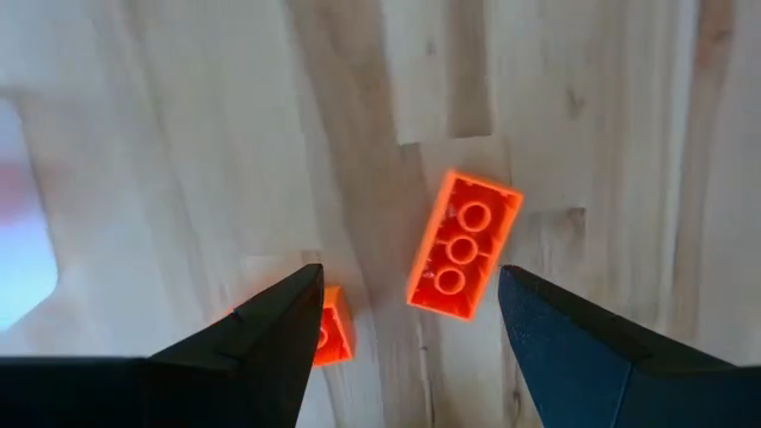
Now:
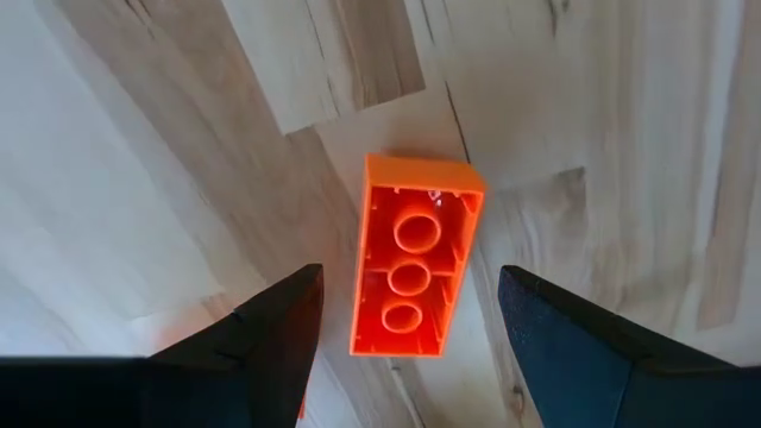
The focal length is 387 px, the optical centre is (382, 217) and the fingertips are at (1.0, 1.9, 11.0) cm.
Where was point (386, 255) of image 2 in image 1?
[449, 230]
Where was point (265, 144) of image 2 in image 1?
[386, 148]
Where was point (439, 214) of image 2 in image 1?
[491, 207]
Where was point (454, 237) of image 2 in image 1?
[496, 227]
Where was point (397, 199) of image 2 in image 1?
[467, 190]
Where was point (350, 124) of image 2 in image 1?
[441, 147]
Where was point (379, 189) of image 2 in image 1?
[459, 181]
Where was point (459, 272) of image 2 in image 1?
[496, 250]
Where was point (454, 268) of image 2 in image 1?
[491, 251]
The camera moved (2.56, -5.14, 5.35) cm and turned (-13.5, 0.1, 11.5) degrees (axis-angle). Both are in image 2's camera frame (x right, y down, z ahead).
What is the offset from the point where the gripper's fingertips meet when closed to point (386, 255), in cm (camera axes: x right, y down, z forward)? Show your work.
Match in image 1: (449, 230)
Lens distortion: small
With the camera's turn undone = (449, 230) rotated by (13.5, -0.1, -11.5) degrees = (442, 124)
Shift in y = 124 - 255 = -131 px
Pixels from centre = 124 - 217 = -93 px
Depth = (focal length * move down - pixels from centre * move ahead) / shift = (387 * (-5.14) - (-93) * 5.35) / (-131) = (-1989.18 - (-497.55)) / (-131) = -1491.63 / (-131) = 11.4 cm
Right of the camera = (x - centre x) * depth / focal length = (386 - 382) * 11.4 / 387 = 0.1 cm
Down from the camera = (y - centre y) * depth / focal length = (255 - 217) * 11.4 / 387 = 1.1 cm
From the fingertips = (right, down, depth) - fingertips = (0.1, 1.1, 11.4) - (1.0, 1.9, 11.0) = (-0.9, -0.8, 0.4) cm
If I closed now, would that point be between the fingertips? maybe
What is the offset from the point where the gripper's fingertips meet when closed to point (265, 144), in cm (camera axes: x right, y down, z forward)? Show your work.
Match in image 1: (386, 148)
Lens distortion: small
With the camera's turn undone = (386, 148) rotated by (13.5, -0.1, -11.5) degrees = (361, 49)
Shift in x = 361 - 265 = 96 px
Pixels from centre = 361 - 382 = -21 px
Depth = (focal length * move right - pixels from centre * move ahead) / shift = (387 * 2.56 - (-21) * 5.35) / 96 = (990.72 - (-112.35)) / 96 = 1103.07 / 96 = 11.5 cm
Right of the camera = (x - centre x) * depth / focal length = (265 - 382) * 11.5 / 387 = -3.5 cm
Down from the camera = (y - centre y) * depth / focal length = (144 - 217) * 11.5 / 387 = -2.2 cm
From the fingertips = (right, down, depth) - fingertips = (-3.5, -2.2, 11.5) - (1.0, 1.9, 11.0) = (-4.5, -4.1, 0.5) cm
If I closed now, would that point be between the fingertips? no
